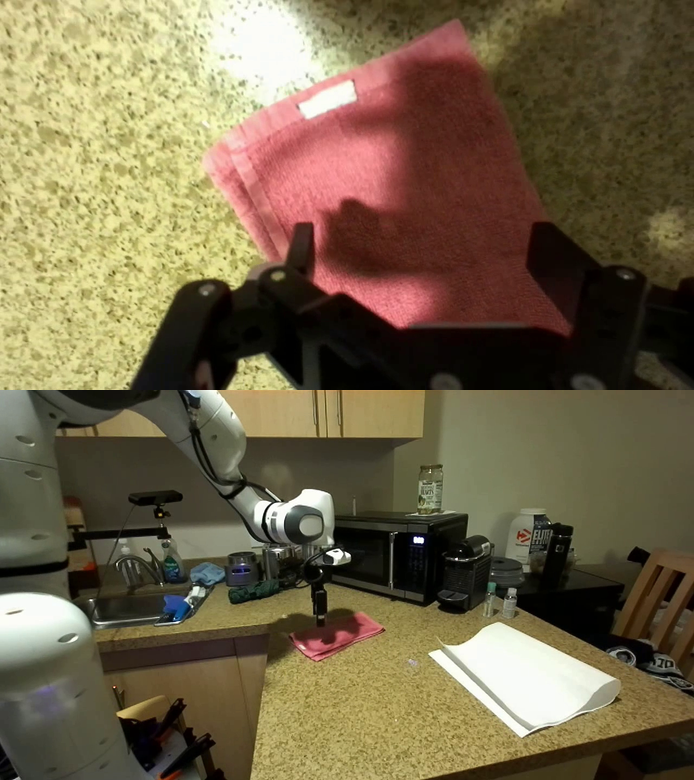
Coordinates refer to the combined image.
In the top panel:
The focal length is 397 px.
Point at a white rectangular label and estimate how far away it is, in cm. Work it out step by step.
Location: (328, 100)
Edges: (299, 111), (355, 89)
Size in pixels = sqrt((355 - 299)**2 + (111 - 89)**2) = 60 px
True size ~ 3.0 cm
Distance = focal length * true size / size in pixels = 397 * 3.0 / 60 = 19.9 cm
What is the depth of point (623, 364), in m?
0.074
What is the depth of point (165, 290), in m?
0.244
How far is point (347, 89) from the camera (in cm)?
20.0
